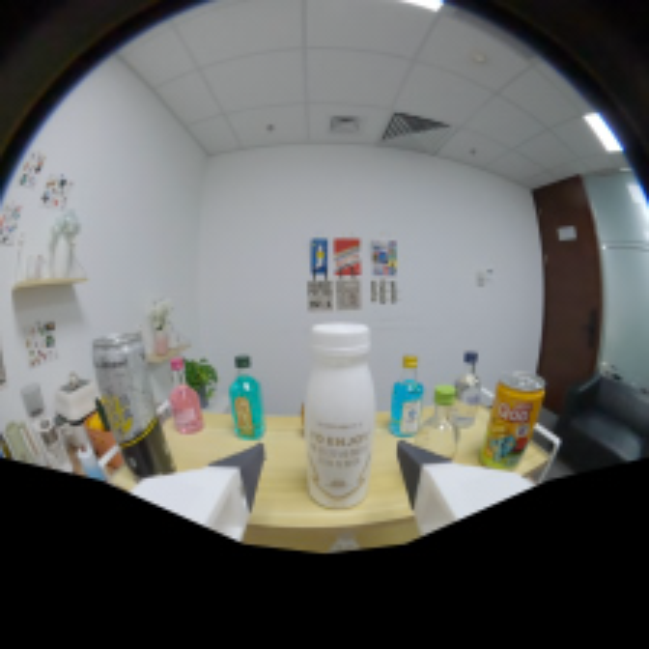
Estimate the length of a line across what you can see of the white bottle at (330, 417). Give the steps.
Actual size ≈ 4.5 cm
Opposite edges: (305, 417), (372, 417)
Size in pixels = 372 - 305 = 67 px
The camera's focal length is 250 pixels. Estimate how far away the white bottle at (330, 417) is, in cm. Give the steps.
Depth = focal length × actual size / size in pixels = 250 × 4.5 / 67 = 16.8 cm
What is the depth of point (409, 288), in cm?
199.3
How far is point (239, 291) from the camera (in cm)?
195.3
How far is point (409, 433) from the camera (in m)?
0.27
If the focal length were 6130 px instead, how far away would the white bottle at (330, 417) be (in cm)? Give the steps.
Depth = focal length × actual size / size in pixels = 6130 × 4.5 / 67 = 411.7 cm
